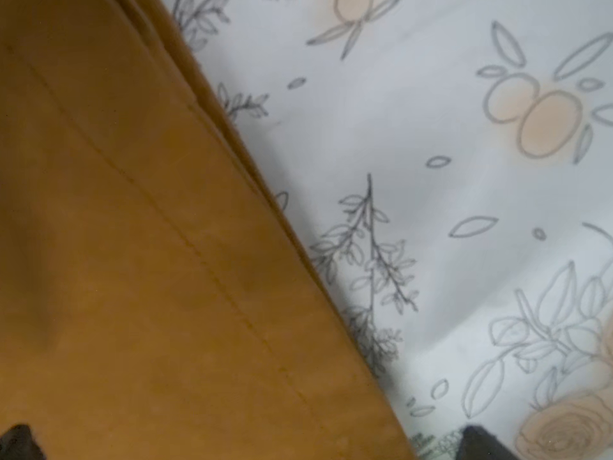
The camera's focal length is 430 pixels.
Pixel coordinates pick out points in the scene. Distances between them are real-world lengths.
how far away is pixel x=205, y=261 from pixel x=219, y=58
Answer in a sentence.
The distance from pixel x=219, y=58 to pixel x=205, y=261 is 4.2 centimetres.
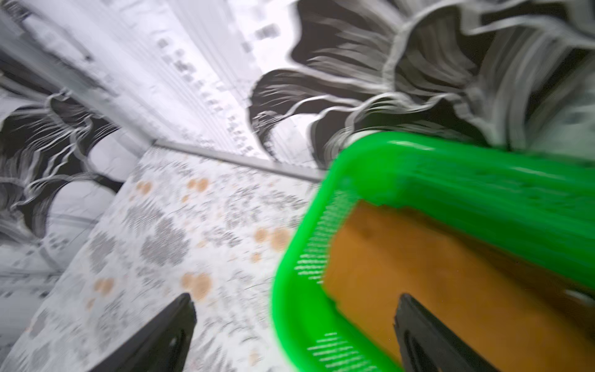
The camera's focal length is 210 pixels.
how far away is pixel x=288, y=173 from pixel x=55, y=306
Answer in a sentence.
The distance from pixel x=55, y=306 to pixel x=288, y=173 is 68.4 centimetres.
